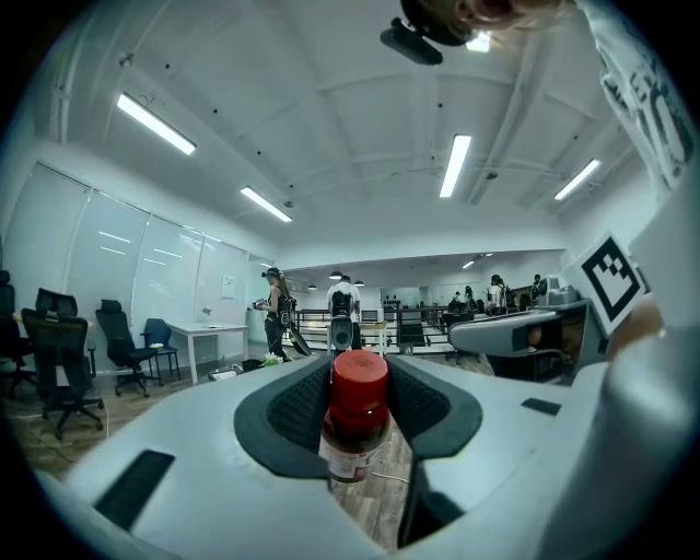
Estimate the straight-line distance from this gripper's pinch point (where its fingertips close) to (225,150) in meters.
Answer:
3.406

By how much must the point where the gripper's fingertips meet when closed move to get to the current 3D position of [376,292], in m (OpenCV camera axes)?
(0.714, 0.421, 5.094)

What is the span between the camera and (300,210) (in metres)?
3.884

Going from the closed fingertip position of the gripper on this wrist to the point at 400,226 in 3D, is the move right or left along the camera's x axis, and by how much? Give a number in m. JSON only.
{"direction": "right", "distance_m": 1.081}

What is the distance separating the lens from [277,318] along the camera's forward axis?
2.109 metres

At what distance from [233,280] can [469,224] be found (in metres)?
5.410

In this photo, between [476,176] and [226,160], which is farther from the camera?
[476,176]

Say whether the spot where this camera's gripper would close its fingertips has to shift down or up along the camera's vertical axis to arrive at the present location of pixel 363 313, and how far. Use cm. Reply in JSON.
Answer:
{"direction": "down", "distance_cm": 61.4}

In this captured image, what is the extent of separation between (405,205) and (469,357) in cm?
357.9

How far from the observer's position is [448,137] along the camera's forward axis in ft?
6.570

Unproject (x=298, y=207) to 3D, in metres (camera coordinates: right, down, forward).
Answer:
(-1.372, -1.728, 3.748)

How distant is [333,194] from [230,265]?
110.37 inches

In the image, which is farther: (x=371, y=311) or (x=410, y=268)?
(x=410, y=268)

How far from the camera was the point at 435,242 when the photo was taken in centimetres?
343.0

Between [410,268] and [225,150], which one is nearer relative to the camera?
[225,150]

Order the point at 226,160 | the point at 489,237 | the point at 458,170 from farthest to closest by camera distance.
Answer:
the point at 489,237 → the point at 226,160 → the point at 458,170

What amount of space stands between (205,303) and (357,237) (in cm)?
350.4

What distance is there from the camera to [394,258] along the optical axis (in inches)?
143.12

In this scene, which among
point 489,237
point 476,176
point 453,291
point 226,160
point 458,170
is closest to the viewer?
point 458,170

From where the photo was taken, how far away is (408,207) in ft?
12.117

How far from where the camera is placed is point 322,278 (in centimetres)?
588.2

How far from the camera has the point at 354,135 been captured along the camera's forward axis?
224.2 centimetres

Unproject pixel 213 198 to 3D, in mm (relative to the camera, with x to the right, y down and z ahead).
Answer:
(-2820, -1596, 2540)

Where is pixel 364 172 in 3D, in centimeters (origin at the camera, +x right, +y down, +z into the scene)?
(21.7, -216.4, 304.4)

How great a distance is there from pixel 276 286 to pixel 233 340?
6.455ft

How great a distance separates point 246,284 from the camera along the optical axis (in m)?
3.401

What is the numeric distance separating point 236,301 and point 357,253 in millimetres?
2921
